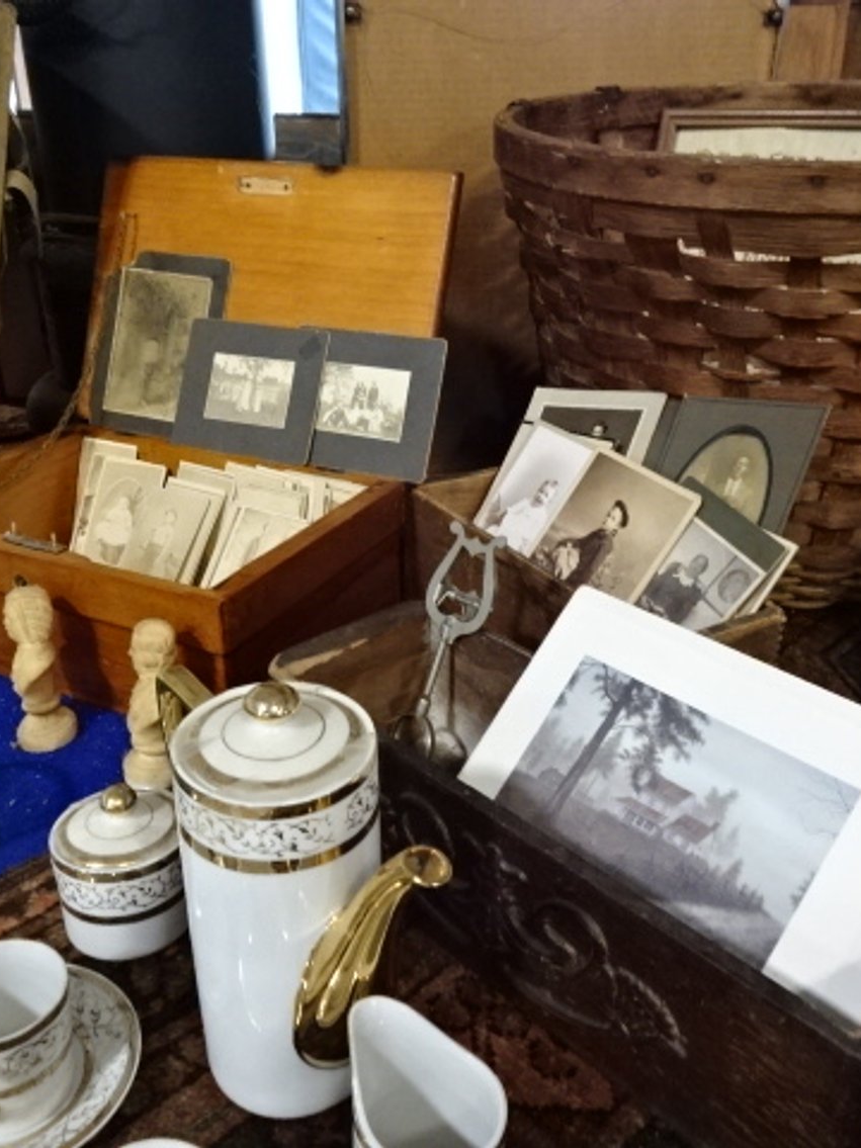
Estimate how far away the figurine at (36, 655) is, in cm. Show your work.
Opposite edges: (24, 579), (44, 753)
True span ≈ 12.6 cm
Span in the image = √((44 − 24)² + (753 − 579)²) = 175 px
Focal length ≈ 1060 px
Distance from the camera = focal length × true span / span in the image = 1060 × 12.6 / 175 = 76.3 cm
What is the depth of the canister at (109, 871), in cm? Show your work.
Opposite edges: (117, 782), (117, 963)
True span ≈ 10.4 cm
Span in the image = 963 − 782 = 181 px
Distance from the camera = focal length × true span / span in the image = 1060 × 10.4 / 181 = 60.9 cm
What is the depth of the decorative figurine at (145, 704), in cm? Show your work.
Opposite edges: (154, 617), (144, 790)
True span ≈ 11.9 cm
Span in the image = √((154 − 144)² + (790 − 617)²) = 173 px
Distance from the camera = focal length × true span / span in the image = 1060 × 11.9 / 173 = 72.9 cm
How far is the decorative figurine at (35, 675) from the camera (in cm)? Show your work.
Opposite edges: (30, 582), (49, 753)
True span ≈ 12.4 cm
Span in the image = √((49 − 30)² + (753 − 582)²) = 172 px
Distance from the camera = focal length × true span / span in the image = 1060 × 12.4 / 172 = 76.4 cm
